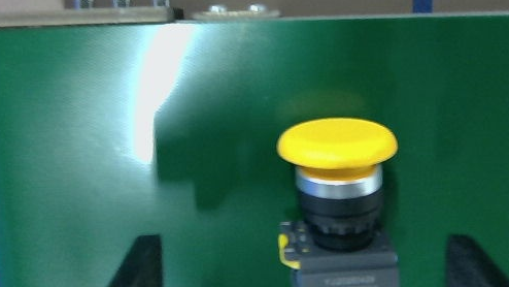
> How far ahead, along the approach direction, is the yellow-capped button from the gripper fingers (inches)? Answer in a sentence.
To be level with the yellow-capped button, the gripper must still advance 0.3 inches.
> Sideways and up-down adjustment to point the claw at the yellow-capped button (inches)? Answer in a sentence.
The lateral and vertical move bringing the gripper in line with the yellow-capped button is 0.4 inches to the right and 1.3 inches up.
